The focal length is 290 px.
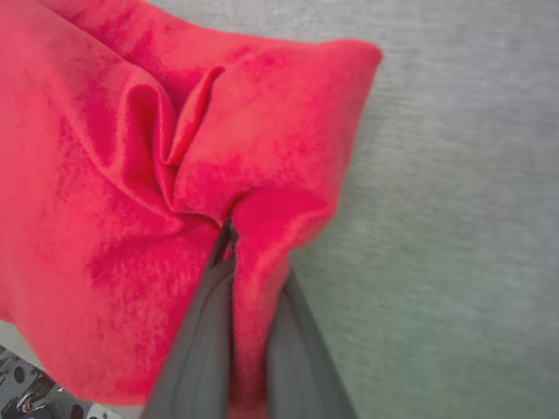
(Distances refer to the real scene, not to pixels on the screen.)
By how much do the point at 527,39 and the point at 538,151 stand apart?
4.1 cm

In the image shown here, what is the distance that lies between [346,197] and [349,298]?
4.0cm

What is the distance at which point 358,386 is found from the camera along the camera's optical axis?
0.116m

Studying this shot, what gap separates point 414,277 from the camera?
11.2cm

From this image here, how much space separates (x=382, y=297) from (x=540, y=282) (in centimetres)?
5.3

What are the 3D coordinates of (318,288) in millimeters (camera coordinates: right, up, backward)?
(16, -32, -118)

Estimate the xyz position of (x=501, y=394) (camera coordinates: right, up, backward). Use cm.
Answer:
(8.1, -6.8, -10.9)

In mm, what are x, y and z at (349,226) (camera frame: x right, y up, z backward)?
(27, -7, -116)

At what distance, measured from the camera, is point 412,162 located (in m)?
0.113

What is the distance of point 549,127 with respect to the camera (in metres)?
0.107

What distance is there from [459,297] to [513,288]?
0.059 ft

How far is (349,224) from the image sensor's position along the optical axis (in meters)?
0.116

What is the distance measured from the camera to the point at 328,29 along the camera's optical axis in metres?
0.119

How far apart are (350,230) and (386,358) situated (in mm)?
51

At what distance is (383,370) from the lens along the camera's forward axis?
11.5 centimetres

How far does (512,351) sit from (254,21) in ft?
0.543

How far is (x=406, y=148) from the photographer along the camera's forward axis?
113 mm

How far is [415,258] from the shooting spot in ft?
0.369
